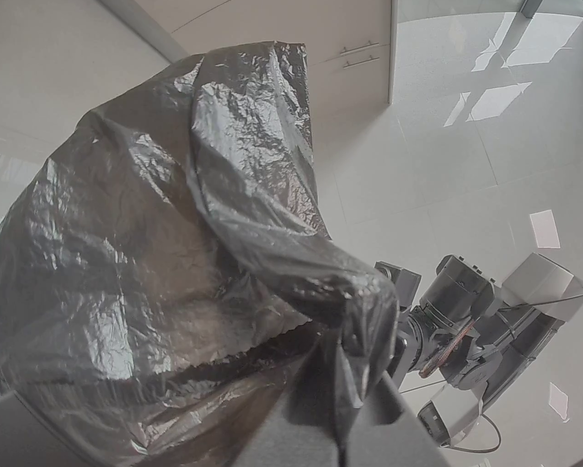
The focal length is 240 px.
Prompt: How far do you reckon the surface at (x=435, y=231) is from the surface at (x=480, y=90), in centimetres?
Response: 83.8 cm

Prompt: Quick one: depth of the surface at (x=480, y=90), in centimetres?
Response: 87.8 cm

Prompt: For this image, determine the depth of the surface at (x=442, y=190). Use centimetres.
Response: 96.7 cm

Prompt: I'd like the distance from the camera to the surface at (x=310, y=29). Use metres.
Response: 0.602 m

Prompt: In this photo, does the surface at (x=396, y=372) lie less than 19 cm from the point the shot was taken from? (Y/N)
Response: Y

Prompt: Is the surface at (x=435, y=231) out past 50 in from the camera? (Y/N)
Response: N

